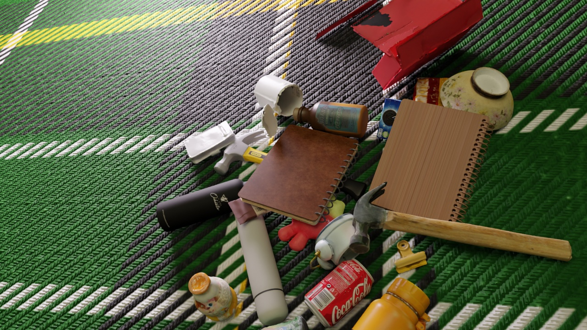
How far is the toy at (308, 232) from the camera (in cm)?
77.0
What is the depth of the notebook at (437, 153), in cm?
75.7
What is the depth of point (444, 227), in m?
0.65
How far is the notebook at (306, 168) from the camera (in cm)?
81.0
